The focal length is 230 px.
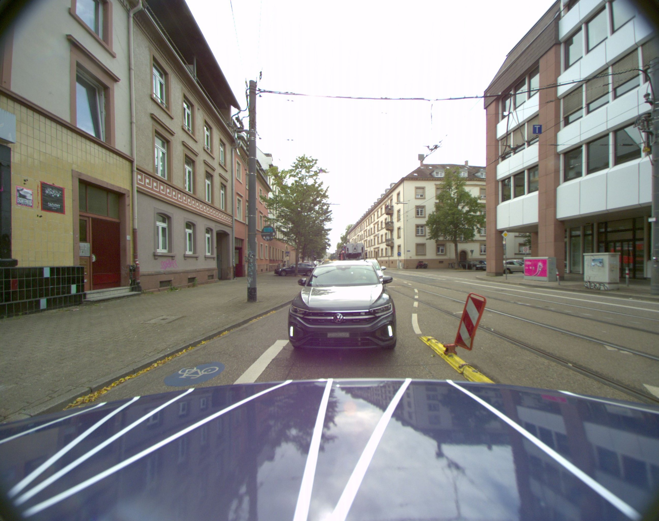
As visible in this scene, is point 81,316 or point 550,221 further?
point 550,221

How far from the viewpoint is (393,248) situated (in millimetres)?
46118

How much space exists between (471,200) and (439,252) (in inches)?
406

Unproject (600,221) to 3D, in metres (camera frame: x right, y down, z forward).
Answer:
(16.56, -2.57, 14.19)

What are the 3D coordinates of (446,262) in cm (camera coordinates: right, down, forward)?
(1950, -12, 3899)

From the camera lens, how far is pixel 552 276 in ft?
46.0

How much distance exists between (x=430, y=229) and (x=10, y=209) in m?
36.1

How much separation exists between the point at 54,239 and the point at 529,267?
73.8 ft

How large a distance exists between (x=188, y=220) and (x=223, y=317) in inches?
325

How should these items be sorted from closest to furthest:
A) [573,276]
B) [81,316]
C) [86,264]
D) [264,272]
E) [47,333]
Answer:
[47,333], [81,316], [86,264], [573,276], [264,272]

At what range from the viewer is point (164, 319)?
6.31 metres

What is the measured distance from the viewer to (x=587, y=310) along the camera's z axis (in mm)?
7203

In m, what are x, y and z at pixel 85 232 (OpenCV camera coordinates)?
(-7.63, -0.94, 7.19)

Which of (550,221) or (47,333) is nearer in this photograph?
(47,333)

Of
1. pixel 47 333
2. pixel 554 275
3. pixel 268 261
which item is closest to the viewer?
pixel 47 333

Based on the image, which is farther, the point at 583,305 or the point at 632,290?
the point at 632,290

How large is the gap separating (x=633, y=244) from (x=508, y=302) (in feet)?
40.8

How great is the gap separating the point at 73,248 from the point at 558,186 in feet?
75.8

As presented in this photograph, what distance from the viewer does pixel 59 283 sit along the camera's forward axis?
620 centimetres

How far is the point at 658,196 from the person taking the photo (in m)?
8.74

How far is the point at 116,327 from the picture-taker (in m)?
5.43

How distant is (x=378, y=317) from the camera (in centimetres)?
349

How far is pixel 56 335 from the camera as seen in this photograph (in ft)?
15.6
